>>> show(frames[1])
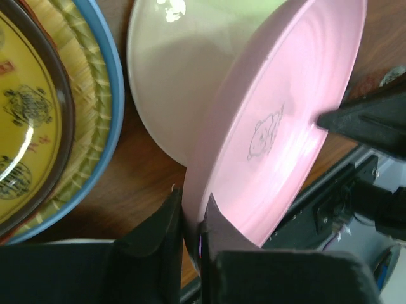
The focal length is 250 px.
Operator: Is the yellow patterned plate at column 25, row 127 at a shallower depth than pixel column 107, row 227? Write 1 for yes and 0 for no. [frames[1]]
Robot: 1
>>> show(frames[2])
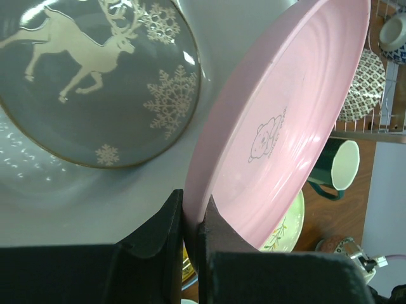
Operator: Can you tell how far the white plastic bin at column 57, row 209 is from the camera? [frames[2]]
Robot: 265 mm
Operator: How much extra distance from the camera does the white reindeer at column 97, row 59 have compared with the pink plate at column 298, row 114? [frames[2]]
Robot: 60 mm
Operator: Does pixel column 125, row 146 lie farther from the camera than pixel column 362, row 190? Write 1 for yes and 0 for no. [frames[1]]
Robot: 0
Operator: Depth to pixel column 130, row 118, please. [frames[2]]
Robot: 292 mm
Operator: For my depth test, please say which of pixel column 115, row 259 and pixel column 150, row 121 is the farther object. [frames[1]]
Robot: pixel column 150, row 121
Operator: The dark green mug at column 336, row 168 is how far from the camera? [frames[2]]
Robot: 386 mm
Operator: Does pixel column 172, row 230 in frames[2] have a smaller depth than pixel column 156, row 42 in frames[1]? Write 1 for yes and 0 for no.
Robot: 1
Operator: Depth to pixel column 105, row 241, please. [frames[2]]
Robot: 211 mm
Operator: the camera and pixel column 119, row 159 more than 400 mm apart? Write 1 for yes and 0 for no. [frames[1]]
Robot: 0
